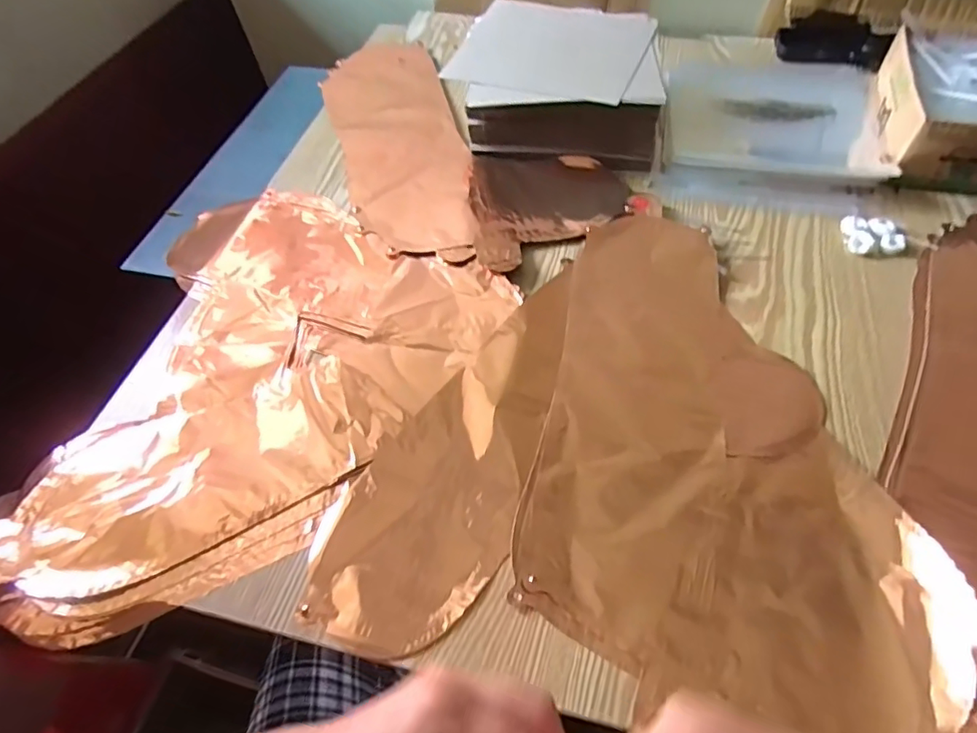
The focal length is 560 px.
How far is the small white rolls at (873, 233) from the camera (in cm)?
51.1
